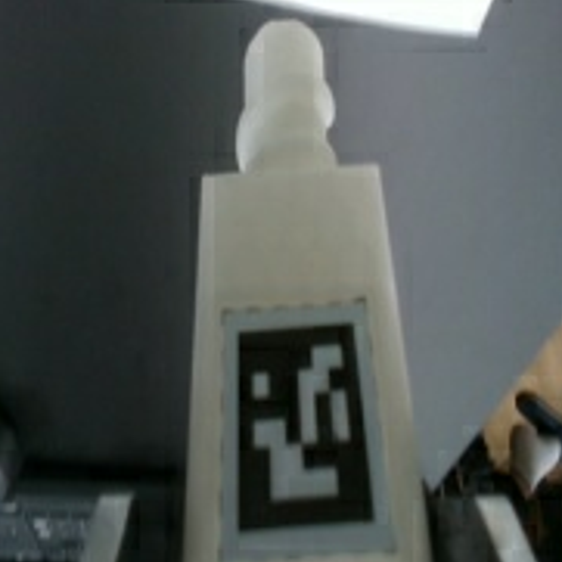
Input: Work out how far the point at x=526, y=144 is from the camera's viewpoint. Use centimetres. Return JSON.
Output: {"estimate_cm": 25.7}
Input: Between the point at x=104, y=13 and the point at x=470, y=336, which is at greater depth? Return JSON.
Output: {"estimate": "point at x=470, y=336"}
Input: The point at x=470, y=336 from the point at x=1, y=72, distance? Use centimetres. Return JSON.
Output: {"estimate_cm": 30.4}
